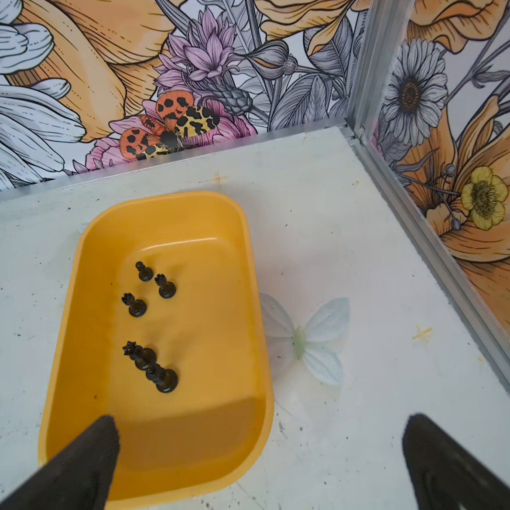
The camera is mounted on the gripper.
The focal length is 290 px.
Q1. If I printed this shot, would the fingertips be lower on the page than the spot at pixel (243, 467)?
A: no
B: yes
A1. A

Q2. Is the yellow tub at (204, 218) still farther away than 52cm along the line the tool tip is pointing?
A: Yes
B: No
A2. B

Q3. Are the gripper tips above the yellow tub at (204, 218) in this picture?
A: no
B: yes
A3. A

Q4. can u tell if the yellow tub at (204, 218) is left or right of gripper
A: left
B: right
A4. A

